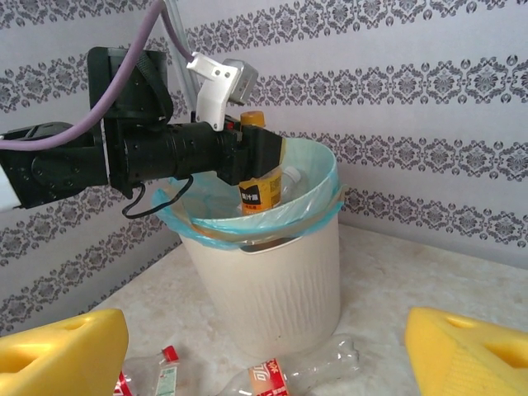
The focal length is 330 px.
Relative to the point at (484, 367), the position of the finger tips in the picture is higher.
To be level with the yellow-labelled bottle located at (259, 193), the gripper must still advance 32.0 centimetres.
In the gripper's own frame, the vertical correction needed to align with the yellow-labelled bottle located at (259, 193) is 10.4 centimetres down.
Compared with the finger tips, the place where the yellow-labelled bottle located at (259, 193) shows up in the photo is higher.
